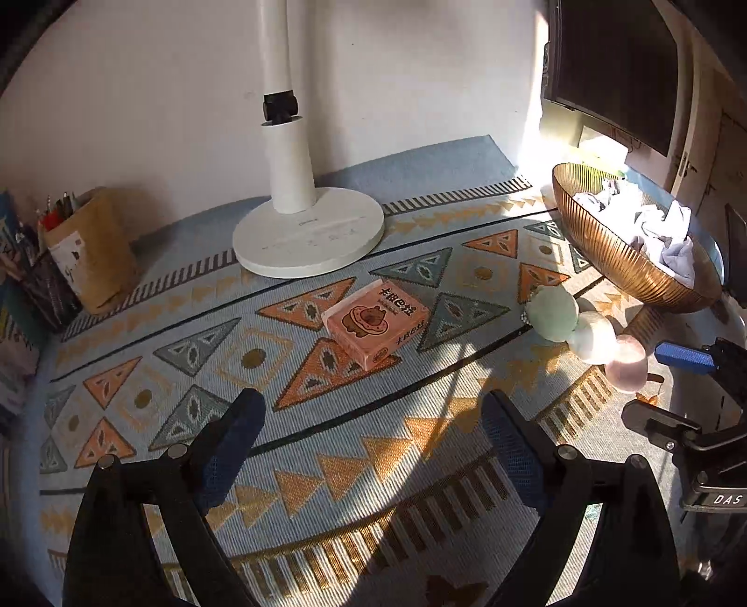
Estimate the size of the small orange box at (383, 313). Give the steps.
Actual size ≈ 5.8 cm
Endpoints: (341, 345), (409, 294)
Size in pixels = √((409 − 341)² + (345 − 294)²) = 85 px
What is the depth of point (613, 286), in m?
0.226
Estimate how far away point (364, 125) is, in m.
0.318
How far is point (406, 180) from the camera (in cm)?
35.5
